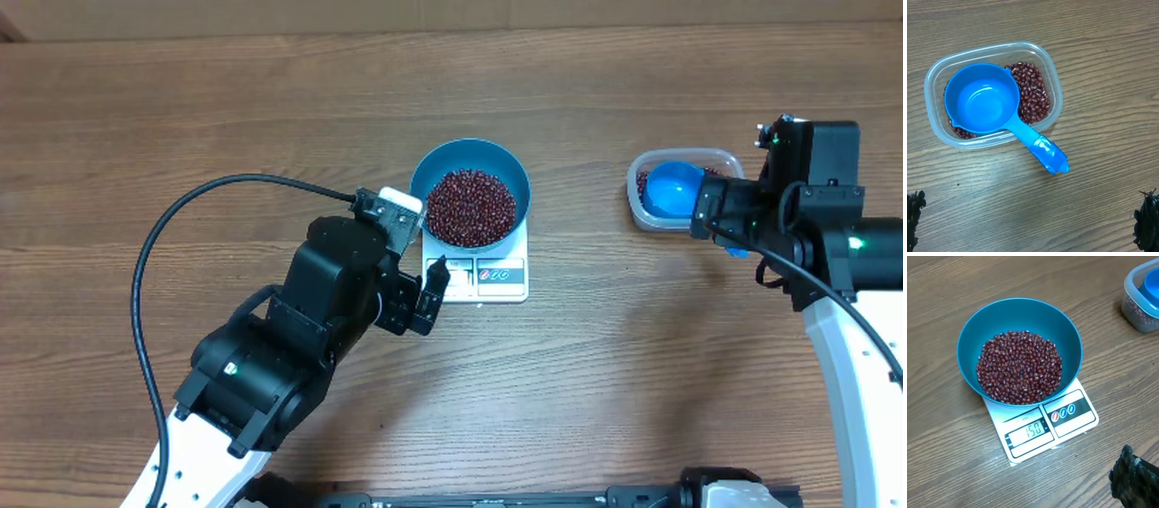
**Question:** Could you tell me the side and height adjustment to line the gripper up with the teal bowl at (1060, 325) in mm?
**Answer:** 74 right / 1 up

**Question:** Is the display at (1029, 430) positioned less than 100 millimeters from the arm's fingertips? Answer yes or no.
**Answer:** no

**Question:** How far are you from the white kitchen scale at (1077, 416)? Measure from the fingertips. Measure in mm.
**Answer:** 277

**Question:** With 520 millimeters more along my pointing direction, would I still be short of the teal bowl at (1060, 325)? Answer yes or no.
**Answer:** no

